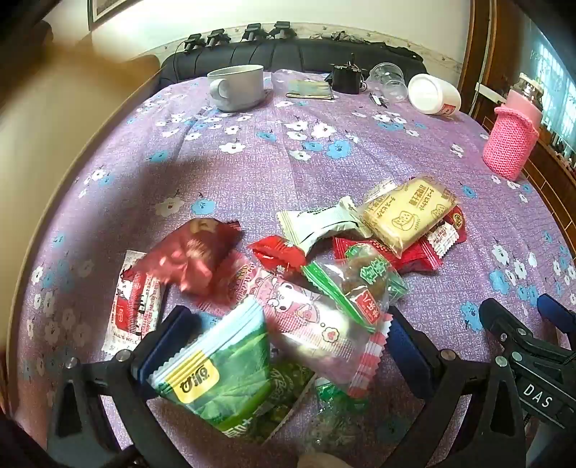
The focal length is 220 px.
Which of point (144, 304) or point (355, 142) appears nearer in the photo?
point (144, 304)

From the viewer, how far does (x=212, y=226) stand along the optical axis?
110mm

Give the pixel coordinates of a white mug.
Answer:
(239, 86)

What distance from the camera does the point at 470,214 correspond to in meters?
0.159

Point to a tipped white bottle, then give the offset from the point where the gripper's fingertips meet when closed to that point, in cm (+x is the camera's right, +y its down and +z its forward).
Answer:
(434, 95), offset (27.3, -30.7, 13.9)

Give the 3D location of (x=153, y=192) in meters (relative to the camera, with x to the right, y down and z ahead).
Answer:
(-0.120, -0.046, 0.172)

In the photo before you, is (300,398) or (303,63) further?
(303,63)

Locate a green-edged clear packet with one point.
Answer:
[356,280]

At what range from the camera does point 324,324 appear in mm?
88

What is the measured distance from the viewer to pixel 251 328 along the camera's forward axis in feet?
0.251

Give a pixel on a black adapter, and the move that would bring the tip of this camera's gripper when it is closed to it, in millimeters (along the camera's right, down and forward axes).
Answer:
(345,77), offset (115, -355, 197)

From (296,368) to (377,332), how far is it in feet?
0.132

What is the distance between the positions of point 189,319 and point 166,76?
1645mm

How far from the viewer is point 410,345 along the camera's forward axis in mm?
74

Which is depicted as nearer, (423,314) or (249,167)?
(423,314)

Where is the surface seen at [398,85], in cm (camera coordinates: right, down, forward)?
(22.5, -31.6, 31.7)

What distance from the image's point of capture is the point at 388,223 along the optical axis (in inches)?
4.69

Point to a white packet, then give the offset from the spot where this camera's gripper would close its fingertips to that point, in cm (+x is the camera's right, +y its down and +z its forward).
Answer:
(320, 223), offset (2.0, -4.7, -0.2)

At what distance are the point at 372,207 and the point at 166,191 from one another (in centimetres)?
16.6

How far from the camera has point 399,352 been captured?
8.2 cm

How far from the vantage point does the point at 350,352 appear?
0.083 m

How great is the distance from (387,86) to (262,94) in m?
0.261

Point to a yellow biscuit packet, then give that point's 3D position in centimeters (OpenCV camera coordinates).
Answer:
(406,212), at (7.5, -2.0, 12.3)
